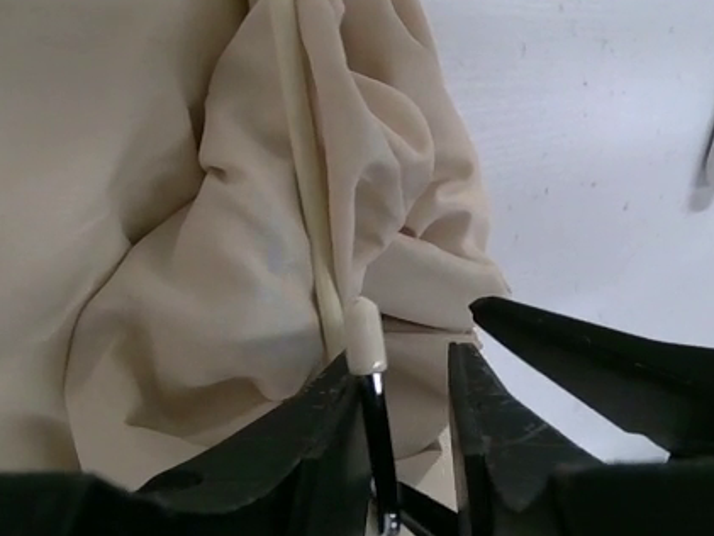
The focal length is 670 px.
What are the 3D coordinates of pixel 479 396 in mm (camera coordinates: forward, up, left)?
(107, -21, -20)

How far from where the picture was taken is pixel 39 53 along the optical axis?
0.503 feet

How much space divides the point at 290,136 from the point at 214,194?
0.02 metres

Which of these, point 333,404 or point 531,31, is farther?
point 531,31

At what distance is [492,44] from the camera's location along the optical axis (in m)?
0.25

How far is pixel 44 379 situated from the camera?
19.1cm

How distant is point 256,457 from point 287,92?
102mm

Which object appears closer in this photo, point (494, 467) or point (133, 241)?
point (494, 467)

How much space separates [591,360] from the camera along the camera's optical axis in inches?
5.89

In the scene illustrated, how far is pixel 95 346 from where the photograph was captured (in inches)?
7.15

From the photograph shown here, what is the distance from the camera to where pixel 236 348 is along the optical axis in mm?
162

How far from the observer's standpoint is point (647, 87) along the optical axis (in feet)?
1.04

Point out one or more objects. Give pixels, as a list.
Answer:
- cream hanger (295, 138)

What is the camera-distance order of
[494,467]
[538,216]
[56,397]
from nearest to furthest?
[494,467], [56,397], [538,216]

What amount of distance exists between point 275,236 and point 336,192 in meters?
0.02

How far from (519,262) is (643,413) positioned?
0.16m

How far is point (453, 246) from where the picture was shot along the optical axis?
0.639 ft

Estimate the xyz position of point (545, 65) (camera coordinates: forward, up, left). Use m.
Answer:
(0.273, 0.085, -0.079)
